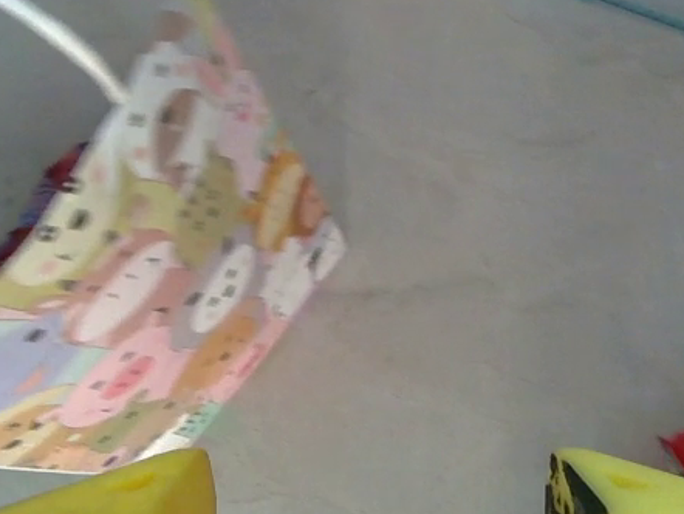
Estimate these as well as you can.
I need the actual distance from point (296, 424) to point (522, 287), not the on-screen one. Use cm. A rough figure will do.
about 19 cm

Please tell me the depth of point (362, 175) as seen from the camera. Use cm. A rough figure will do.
about 48 cm

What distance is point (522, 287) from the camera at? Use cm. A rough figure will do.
about 43 cm

